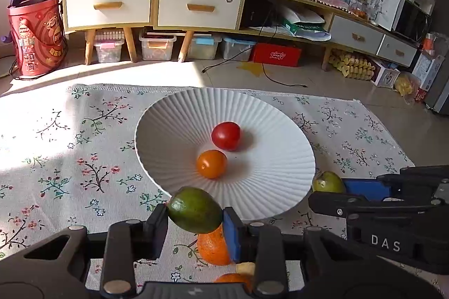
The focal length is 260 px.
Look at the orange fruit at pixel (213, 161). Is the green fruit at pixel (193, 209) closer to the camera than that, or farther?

closer

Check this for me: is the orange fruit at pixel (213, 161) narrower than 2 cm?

no

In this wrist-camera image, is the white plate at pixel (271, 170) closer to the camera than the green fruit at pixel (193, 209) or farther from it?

farther

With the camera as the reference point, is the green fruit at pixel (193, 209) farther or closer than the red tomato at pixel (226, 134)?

closer

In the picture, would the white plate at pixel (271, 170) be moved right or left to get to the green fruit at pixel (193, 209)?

left

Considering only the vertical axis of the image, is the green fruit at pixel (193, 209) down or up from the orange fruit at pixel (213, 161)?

down

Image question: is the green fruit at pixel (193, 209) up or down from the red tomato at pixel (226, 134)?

down

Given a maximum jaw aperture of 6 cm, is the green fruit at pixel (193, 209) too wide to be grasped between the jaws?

no

